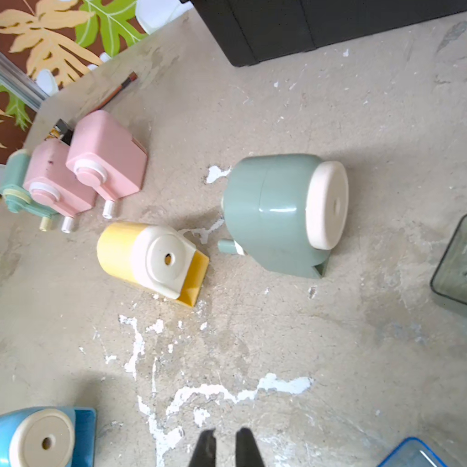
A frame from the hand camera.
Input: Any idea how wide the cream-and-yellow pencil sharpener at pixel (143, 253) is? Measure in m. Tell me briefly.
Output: Maybe 0.046 m.
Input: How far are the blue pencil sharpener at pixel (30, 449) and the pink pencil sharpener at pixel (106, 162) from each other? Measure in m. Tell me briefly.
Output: 0.269 m or so.
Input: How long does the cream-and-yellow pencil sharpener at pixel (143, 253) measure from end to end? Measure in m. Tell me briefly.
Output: It's about 0.098 m long.
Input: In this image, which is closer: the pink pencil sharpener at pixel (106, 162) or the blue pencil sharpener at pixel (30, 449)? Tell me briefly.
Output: Should be the blue pencil sharpener.
